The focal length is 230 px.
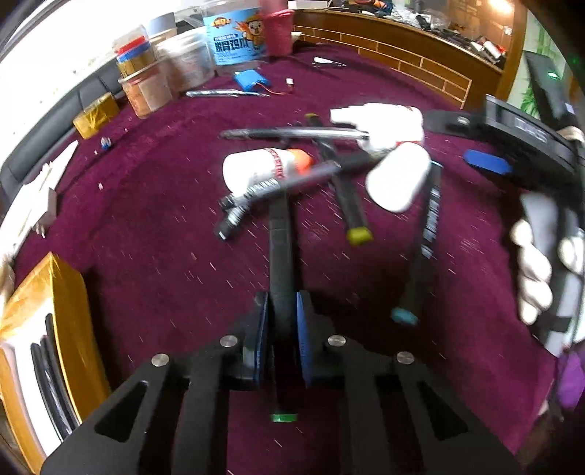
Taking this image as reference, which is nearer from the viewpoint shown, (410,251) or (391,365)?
(391,365)

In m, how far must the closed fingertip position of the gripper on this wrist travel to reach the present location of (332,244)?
0.05

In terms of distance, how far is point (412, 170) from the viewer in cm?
13.2

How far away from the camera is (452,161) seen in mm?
175

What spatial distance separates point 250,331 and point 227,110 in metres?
0.26

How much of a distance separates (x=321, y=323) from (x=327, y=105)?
0.24m

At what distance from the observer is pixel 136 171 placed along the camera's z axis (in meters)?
0.20

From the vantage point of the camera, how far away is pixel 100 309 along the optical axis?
0.13 metres

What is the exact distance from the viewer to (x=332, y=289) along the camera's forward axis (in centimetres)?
12.8

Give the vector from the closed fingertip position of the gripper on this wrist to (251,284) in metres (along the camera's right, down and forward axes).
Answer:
(-0.018, -0.008, 0.003)

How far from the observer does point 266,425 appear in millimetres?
91

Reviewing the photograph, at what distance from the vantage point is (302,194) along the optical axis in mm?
164

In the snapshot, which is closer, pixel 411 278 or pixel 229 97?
pixel 411 278

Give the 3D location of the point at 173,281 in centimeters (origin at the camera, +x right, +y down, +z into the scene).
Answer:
(-7.3, 2.7, 13.8)

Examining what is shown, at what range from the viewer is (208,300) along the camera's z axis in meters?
0.13

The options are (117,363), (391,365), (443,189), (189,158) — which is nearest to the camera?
(391,365)

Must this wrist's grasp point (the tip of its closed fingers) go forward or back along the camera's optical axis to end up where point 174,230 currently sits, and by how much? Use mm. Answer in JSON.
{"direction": "forward", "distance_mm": 28}

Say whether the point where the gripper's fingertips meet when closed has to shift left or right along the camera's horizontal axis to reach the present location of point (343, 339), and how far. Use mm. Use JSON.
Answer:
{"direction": "right", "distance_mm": 24}

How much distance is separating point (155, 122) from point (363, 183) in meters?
0.29

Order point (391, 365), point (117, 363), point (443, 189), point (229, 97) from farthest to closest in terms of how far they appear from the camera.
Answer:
point (229, 97) → point (443, 189) → point (117, 363) → point (391, 365)

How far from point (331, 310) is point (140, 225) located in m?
0.16

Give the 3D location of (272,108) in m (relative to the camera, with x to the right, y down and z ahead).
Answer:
(-0.011, -0.154, 0.232)

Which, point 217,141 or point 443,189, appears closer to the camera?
point 443,189

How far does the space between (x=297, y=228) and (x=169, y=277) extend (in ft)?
0.31

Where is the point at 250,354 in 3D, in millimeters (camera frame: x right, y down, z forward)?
(-11, 40, 72)

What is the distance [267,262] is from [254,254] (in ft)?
0.03

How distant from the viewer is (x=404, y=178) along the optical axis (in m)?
0.13
